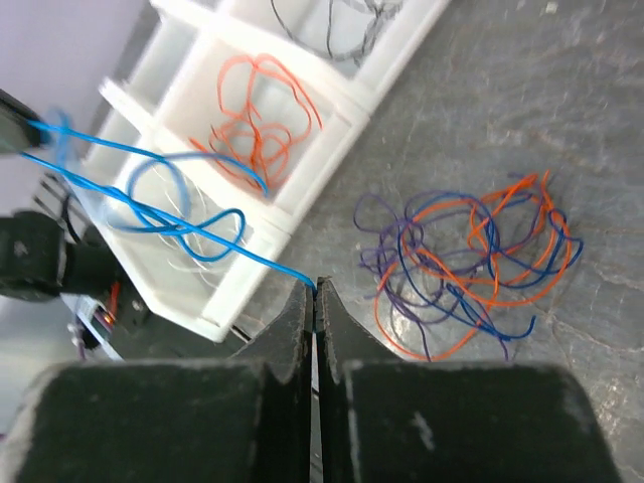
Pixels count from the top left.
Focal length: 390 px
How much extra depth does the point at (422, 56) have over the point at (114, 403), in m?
0.309 m
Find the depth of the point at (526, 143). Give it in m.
0.282 m
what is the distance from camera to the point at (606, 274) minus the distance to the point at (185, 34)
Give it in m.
-0.268 m
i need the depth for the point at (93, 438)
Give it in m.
0.030 m
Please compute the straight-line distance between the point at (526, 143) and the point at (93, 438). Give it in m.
0.315 m
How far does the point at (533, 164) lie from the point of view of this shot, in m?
0.277 m
